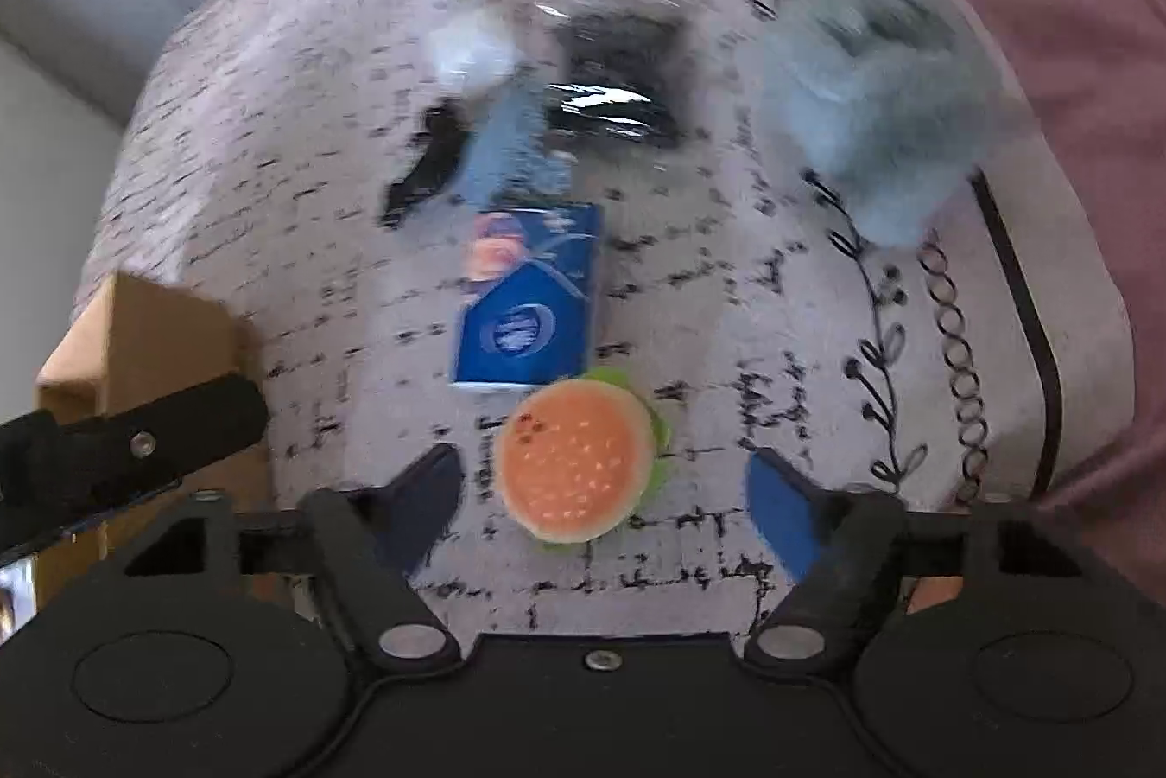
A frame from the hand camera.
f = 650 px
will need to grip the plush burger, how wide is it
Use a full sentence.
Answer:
The real width of the plush burger is roughly 4.9 centimetres.
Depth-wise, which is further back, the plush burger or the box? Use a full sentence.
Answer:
Of the plush burger and the box, the one with the larger depth is the box.
